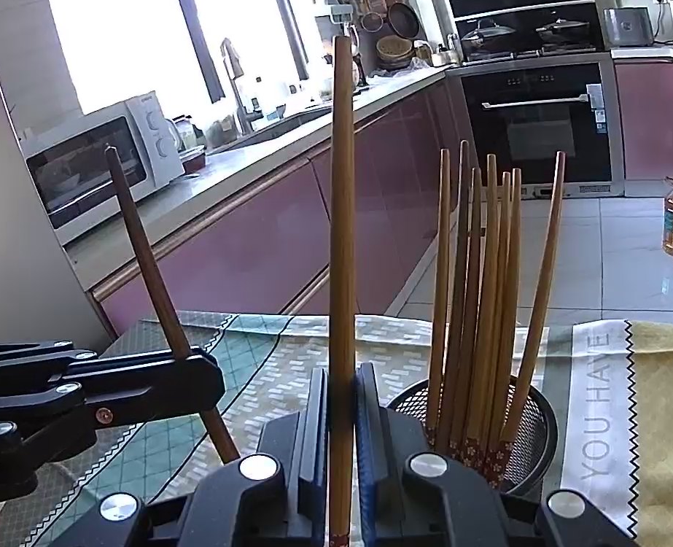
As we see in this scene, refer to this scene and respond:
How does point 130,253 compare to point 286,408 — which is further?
point 130,253

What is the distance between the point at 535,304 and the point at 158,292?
0.162 m

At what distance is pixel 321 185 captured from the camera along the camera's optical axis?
126.9cm

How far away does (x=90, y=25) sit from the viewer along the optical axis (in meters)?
1.228

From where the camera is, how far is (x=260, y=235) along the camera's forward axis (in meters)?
1.055

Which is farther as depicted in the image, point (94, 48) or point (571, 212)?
point (571, 212)

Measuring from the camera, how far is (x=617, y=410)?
0.262m

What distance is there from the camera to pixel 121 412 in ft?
0.381

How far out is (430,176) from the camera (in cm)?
201.6

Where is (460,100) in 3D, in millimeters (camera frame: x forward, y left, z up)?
(2205, -662, 924)

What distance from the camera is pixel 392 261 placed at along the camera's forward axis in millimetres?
1674

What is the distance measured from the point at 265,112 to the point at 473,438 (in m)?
1.738

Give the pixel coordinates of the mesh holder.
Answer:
(535,424)

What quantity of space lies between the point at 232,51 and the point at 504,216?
144.6 cm

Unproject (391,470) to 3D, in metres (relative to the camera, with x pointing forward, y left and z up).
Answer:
(0.080, -0.011, -0.038)

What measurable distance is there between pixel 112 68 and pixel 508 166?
1.985 meters

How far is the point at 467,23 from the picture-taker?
226.1 centimetres

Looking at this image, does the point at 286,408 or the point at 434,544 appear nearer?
the point at 434,544
